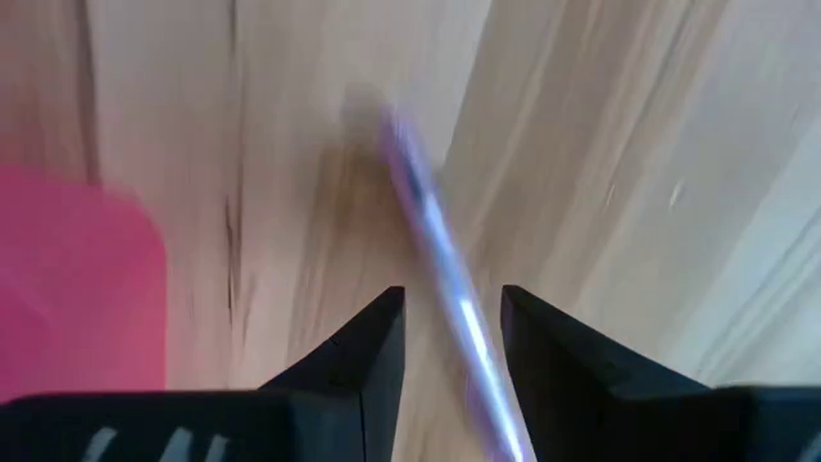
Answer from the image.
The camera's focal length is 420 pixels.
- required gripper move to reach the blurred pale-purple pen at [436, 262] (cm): 0.6 to the left, 0.5 up and 1.4 forward
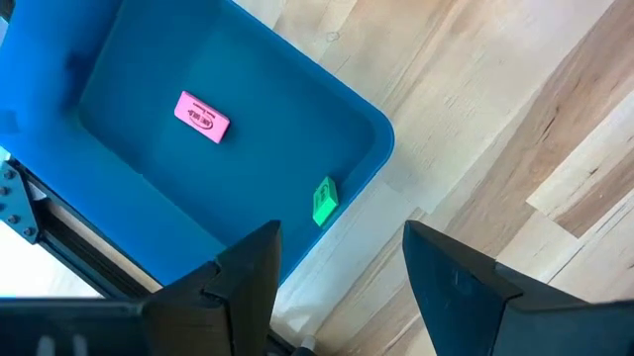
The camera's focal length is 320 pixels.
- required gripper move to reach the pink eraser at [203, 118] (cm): 10.4 to the left, 1.5 up and 16.2 forward
